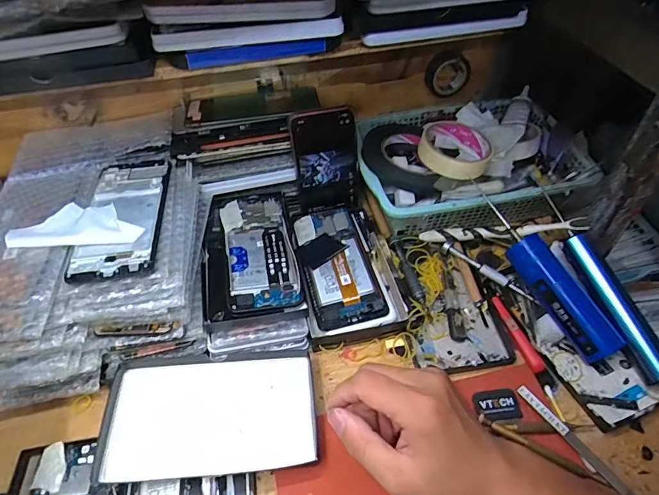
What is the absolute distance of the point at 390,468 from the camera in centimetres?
28.2

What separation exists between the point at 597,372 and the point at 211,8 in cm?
49.2

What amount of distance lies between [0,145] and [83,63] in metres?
0.20

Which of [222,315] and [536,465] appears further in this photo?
[222,315]

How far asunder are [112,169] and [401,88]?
360mm

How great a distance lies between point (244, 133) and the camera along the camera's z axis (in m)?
0.47

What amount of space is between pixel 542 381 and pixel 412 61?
38.8cm

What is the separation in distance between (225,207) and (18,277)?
0.691ft

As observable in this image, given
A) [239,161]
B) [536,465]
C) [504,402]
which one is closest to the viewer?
[536,465]

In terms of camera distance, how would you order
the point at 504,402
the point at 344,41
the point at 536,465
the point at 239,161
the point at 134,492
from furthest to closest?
the point at 239,161, the point at 344,41, the point at 504,402, the point at 134,492, the point at 536,465

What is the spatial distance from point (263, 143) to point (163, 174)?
0.12 metres

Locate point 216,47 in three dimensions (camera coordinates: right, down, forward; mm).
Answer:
(-108, -192, 405)

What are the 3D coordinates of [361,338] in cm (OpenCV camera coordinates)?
(3.3, 9.4, 43.3)

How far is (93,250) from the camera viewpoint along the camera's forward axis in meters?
0.36

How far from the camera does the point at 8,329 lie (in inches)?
13.02

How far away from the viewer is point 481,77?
53.5 centimetres

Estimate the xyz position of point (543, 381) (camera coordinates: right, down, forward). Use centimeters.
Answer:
(20.0, 12.5, 39.2)

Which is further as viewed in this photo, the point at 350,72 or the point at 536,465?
the point at 350,72

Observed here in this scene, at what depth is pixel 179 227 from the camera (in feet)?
1.31

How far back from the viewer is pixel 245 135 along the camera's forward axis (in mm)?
470

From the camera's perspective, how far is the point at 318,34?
1.317 ft

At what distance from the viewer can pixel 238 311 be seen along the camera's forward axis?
0.41 metres

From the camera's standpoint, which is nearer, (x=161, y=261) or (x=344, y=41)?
(x=161, y=261)
